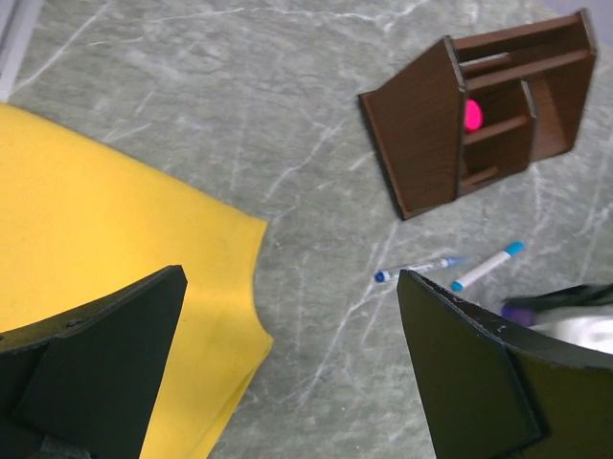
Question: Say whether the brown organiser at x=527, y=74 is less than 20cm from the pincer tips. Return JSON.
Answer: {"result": false}

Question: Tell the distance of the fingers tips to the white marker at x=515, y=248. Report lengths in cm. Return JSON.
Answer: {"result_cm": 42.4}

